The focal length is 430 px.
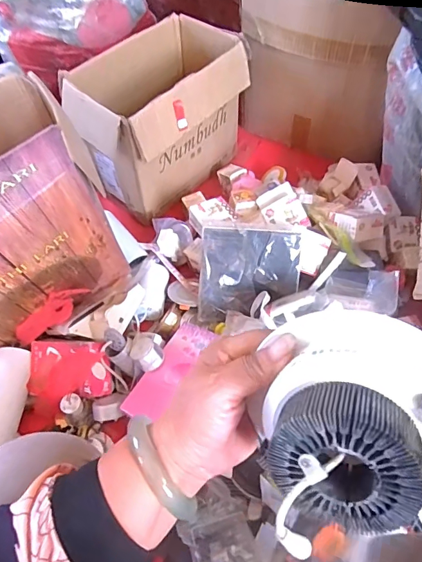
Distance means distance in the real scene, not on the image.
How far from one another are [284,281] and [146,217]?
1.313 ft

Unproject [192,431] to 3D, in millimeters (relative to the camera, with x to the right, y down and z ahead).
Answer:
(-11, 92, 262)

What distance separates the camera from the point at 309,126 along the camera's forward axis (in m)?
1.13

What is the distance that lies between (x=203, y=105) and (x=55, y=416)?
72.5 centimetres

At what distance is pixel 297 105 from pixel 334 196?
0.26 m

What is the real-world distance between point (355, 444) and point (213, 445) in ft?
0.29

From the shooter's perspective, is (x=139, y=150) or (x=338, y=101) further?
(x=338, y=101)

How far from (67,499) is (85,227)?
0.49 meters

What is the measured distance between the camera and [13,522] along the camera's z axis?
0.27m

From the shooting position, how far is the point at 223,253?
842mm

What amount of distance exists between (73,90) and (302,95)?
0.54 metres

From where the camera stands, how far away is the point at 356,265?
838 mm

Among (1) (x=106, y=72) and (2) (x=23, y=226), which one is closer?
(2) (x=23, y=226)

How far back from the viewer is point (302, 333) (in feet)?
0.86

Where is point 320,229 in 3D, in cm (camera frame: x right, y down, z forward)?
(23.3, -10.9, 91.8)

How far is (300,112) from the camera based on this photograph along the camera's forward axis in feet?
3.62

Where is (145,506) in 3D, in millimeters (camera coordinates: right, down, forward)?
(-42, 145, 276)

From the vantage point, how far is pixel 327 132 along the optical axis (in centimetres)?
111.0

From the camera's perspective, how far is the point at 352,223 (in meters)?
0.90

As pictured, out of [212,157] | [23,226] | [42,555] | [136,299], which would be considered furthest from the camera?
[212,157]

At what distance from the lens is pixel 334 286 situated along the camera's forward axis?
2.734ft

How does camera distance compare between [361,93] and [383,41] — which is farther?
[361,93]

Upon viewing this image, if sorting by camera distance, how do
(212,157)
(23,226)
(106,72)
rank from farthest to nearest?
(212,157), (106,72), (23,226)
